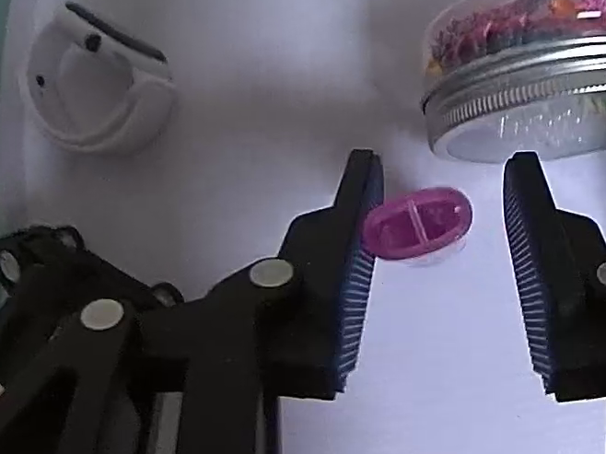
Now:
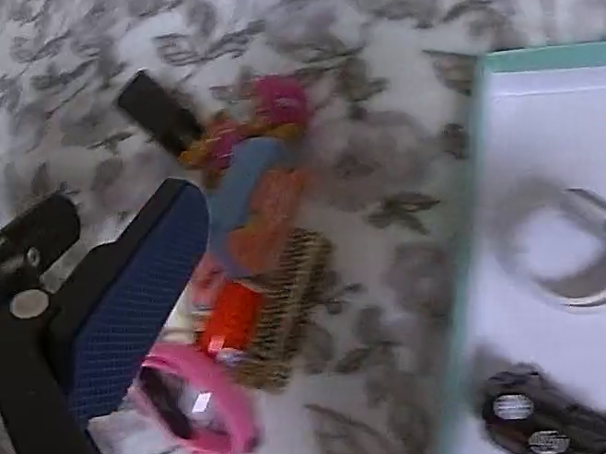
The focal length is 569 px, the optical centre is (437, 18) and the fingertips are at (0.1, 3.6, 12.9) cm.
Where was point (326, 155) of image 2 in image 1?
out of view
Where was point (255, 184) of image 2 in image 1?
out of view
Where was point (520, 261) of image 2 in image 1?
[45, 98]
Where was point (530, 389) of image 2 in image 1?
[39, 248]
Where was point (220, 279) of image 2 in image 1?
out of view
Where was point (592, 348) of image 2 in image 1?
[119, 197]
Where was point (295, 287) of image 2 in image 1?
out of view
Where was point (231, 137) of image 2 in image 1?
out of view
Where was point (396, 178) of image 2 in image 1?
out of view
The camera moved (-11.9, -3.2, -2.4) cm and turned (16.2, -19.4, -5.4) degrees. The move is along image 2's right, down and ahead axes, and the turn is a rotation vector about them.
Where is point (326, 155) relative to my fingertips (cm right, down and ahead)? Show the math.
Same point in image 1: out of view, so can't triangulate
Depth by eye ≈ 28.7 cm
Right of the camera ≈ -5.8 cm
Down from the camera ≈ 7.1 cm
Offset = (right, down, depth) - fingertips = (-5.8, 7.1, 28.7) - (0.1, 3.6, 12.9) = (-5.9, 3.5, 15.8) cm
Between the fingers? no
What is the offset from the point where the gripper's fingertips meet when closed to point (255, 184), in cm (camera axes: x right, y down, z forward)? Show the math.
Same point in image 1: out of view, so can't triangulate
Depth by eye ≈ 24.1 cm
Right of the camera ≈ -8.3 cm
Down from the camera ≈ 7.5 cm
Offset = (right, down, depth) - fingertips = (-8.3, 7.5, 24.1) - (0.1, 3.6, 12.9) = (-8.4, 3.9, 11.2) cm
Between the fingers? no
